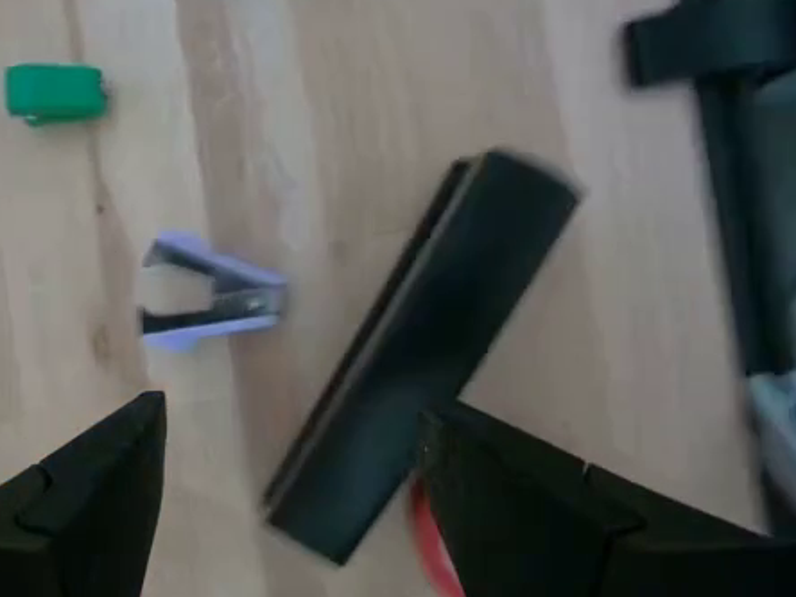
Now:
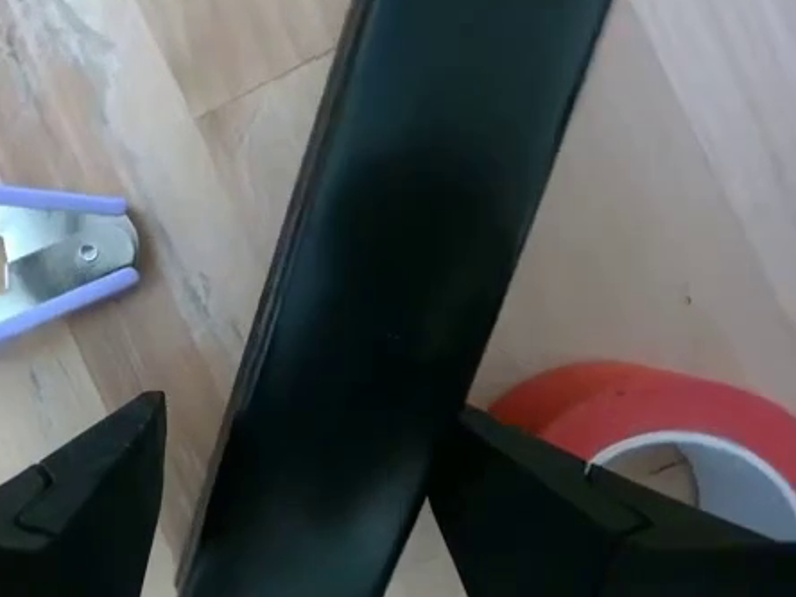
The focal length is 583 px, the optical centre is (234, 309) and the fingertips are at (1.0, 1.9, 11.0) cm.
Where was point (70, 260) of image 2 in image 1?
[246, 304]
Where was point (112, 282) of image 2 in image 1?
[264, 320]
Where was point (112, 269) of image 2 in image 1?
[265, 313]
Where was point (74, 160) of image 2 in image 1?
[255, 244]
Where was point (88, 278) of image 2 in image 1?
[251, 315]
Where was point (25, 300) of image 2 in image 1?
[216, 318]
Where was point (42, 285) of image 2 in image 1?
[226, 313]
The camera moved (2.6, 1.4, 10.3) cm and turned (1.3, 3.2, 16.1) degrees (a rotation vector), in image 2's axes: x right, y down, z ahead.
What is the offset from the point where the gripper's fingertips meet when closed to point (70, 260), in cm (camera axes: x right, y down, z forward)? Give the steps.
In image 1: (246, 304)
Lens distortion: small
With the camera's turn undone = (246, 304) rotated by (-1.3, -3.2, -16.1) degrees = (214, 318)
Shift in x = 214 − 70 = 144 px
Pixels from centre = 214 − 234 = -20 px
Depth = (focal length × move right − pixels from centre × move ahead) / shift = (583 × 2.6 − (-20) × 10.3) / 144 = (1515.8 − (-206)) / 144 = 1721.8 / 144 = 12.0 cm
Right of the camera = (x − centre x) × depth / focal length = (70 − 234) × 12.0 / 583 = -3.4 cm
Down from the camera = (y − centre y) × depth / focal length = (260 − 309) × 12.0 / 583 = -1.0 cm
Offset = (right, down, depth) − fingertips = (-3.4, -1.0, 12.0) − (1.0, 1.9, 11.0) = (-4.4, -2.9, 1.0) cm
If I closed now, would that point be between the fingertips? no
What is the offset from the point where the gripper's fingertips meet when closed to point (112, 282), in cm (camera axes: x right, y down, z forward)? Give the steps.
In image 1: (264, 320)
Lens distortion: small
With the camera's turn undone = (264, 320) rotated by (-1.3, -3.2, -16.1) degrees = (236, 329)
Shift in x = 236 − 112 = 124 px
Pixels from centre = 236 − 234 = 2 px
Depth = (focal length × move right − pixels from centre × move ahead) / shift = (583 × 2.6 − 2 × 10.3) / 124 = (1515.8 − 20.6) / 124 = 1495.2 / 124 = 12.1 cm
Right of the camera = (x − centre x) × depth / focal length = (112 − 234) × 12.1 / 583 = -2.5 cm
Down from the camera = (y − centre y) × depth / focal length = (282 − 309) × 12.1 / 583 = -0.6 cm
Offset = (right, down, depth) − fingertips = (-2.5, -0.6, 12.1) − (1.0, 1.9, 11.0) = (-3.5, -2.5, 1.1) cm
If I closed now, would that point be between the fingertips? no
